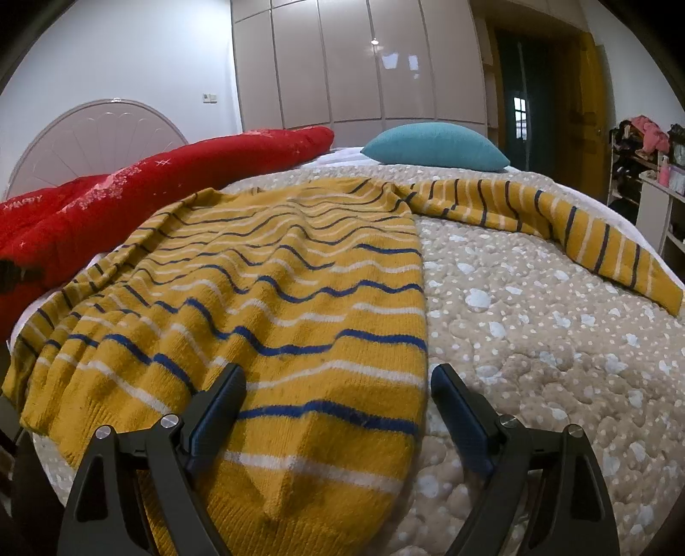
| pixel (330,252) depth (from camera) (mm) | 206 |
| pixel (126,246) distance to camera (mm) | 261 |
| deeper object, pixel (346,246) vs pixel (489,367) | pixel (346,246) |
